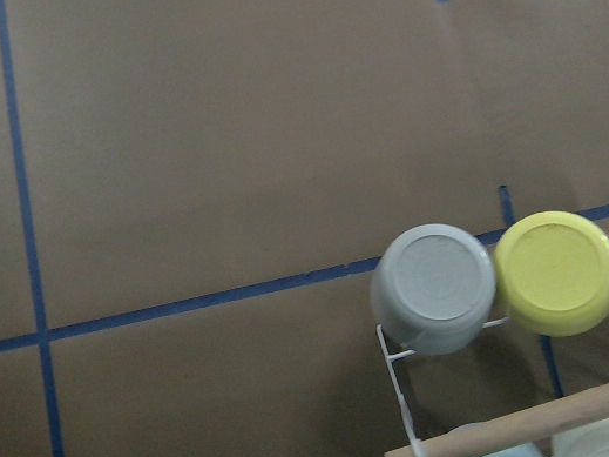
| the spot at <295, 424> depth from viewpoint (inches) | 16.8 |
| the spot at <11, 380> distance to camera (inches) | 18.5 |
| range the spot at <337, 187> to the spot at <582, 421> (inches) | 10.4 |
| farther item, the spot at <541, 158> vs the spot at <582, 421> | spot at <541, 158> |
| sensor-to-spot at <305, 76> distance (inches) | 18.7 |
